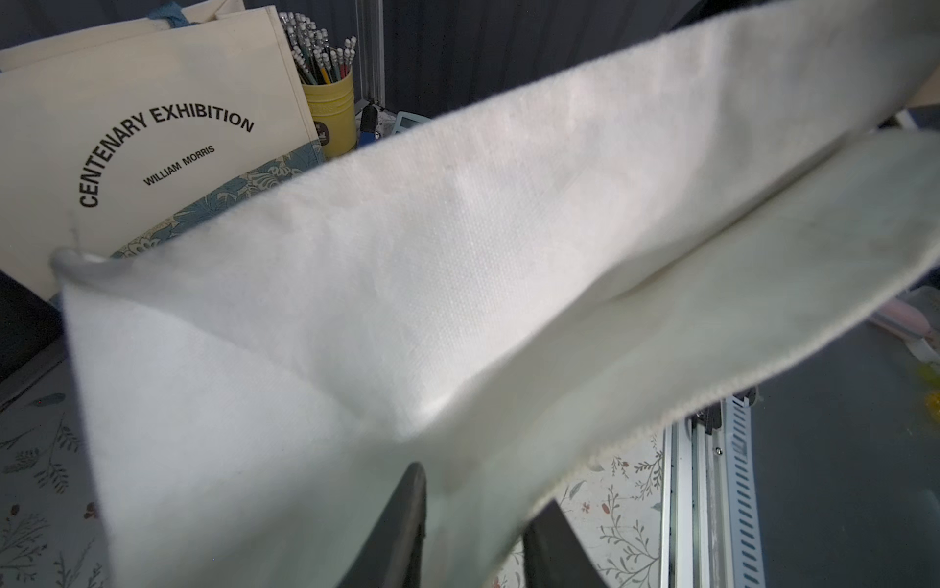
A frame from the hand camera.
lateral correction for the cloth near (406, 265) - Left by 0.8 in.
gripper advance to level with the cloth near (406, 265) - 1.3 in.
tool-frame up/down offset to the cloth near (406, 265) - Up by 1.9 in.
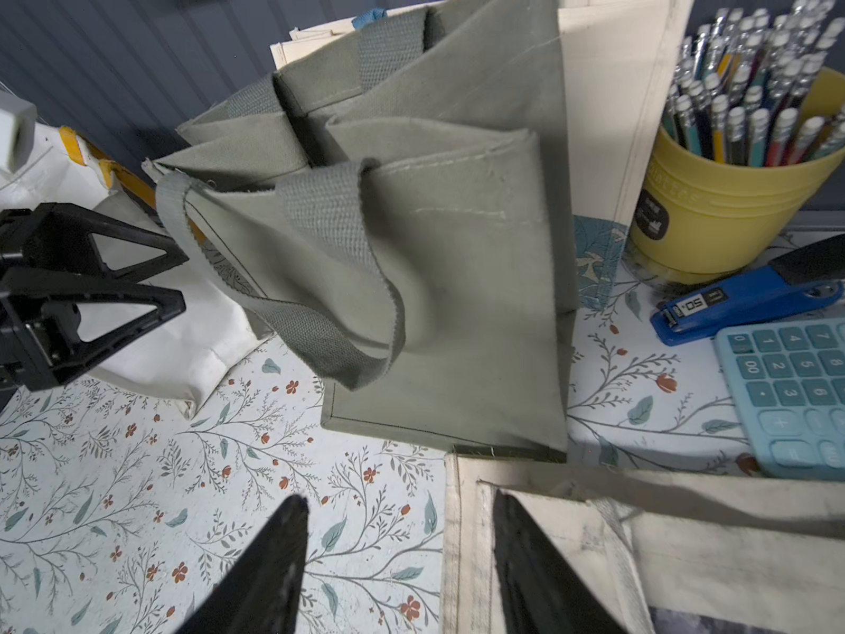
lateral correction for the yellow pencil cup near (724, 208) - Right by 9.4 in.
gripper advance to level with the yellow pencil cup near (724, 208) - 8.3 in.
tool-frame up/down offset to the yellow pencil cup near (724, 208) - Up by 1.3 in.
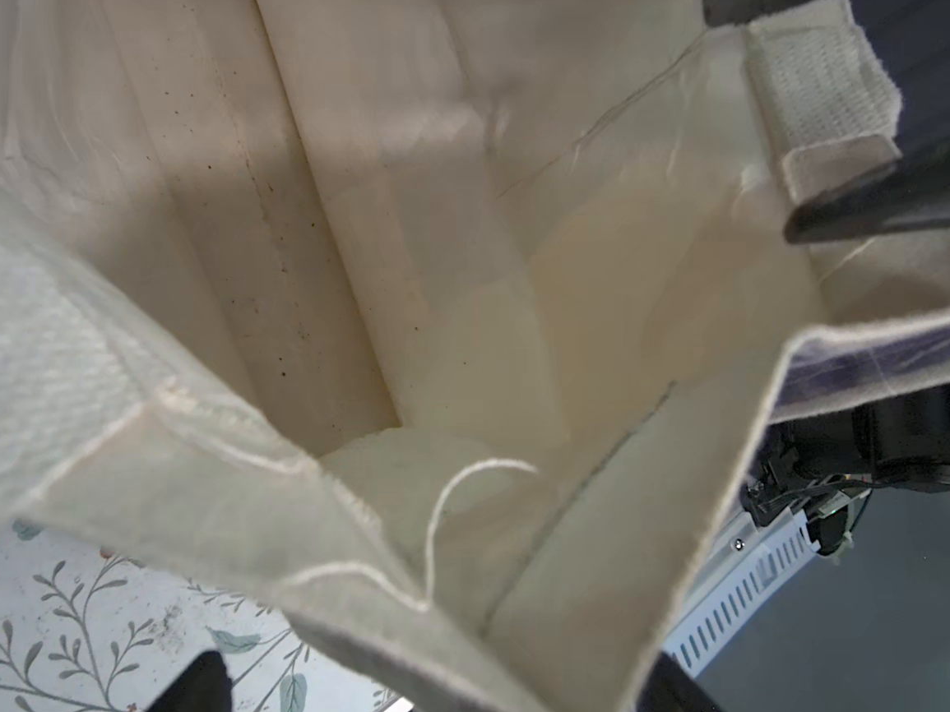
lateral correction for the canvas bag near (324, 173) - Left by 2.5 in.
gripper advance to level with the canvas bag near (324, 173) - 11.0 in.
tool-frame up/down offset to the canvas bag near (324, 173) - Up by 1.4 in.
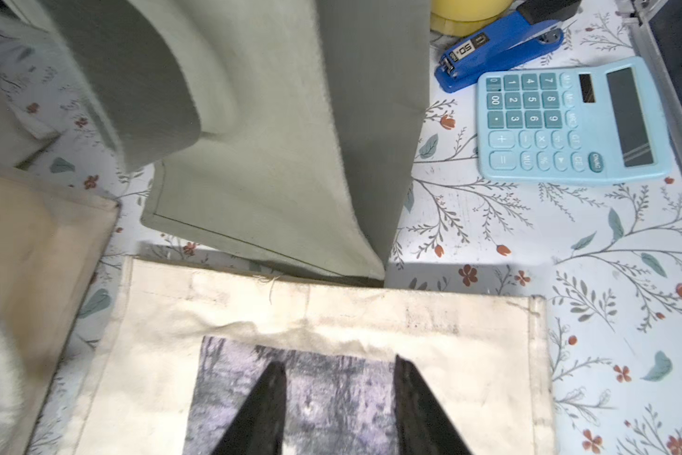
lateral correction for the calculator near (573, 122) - Right by 8.8 in.
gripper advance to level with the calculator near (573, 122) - 9.6 in.
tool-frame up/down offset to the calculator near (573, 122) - Up by 0.5 in.
